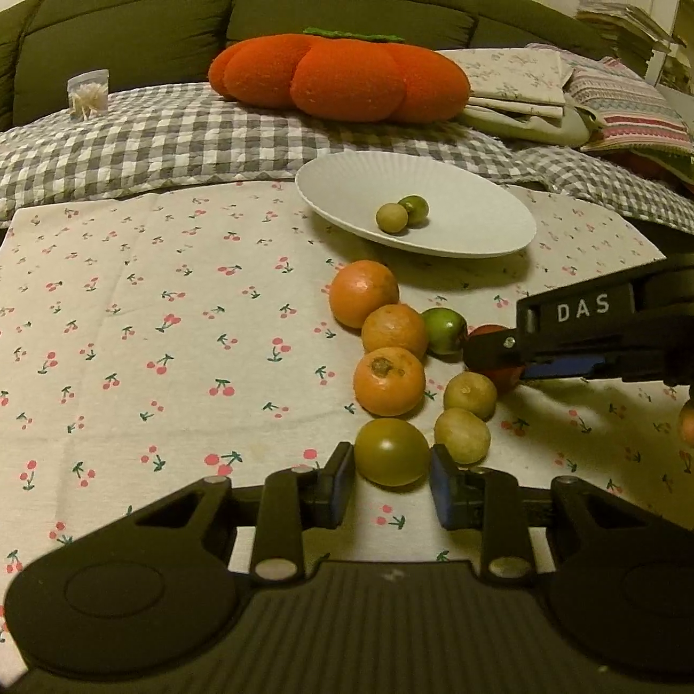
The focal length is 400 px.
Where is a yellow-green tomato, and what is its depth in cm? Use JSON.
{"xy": [390, 451], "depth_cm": 14.8}
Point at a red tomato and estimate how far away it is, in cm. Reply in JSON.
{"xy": [505, 381], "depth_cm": 20.9}
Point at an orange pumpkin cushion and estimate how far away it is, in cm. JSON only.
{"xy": [354, 80], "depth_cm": 34.5}
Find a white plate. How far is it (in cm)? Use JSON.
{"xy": [473, 220], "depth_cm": 35.2}
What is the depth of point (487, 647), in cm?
4.3
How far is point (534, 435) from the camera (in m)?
0.202
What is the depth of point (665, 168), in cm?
64.7
